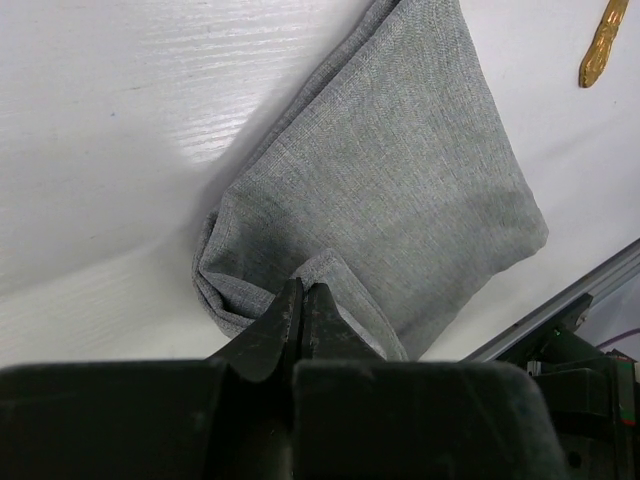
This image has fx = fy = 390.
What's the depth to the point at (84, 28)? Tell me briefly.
Somewhere near 114 millimetres.
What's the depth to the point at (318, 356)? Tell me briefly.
Somewhere near 78 millimetres.
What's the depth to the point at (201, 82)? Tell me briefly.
Somewhere near 139 millimetres.
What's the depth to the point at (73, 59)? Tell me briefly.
Somewhere near 116 millimetres.
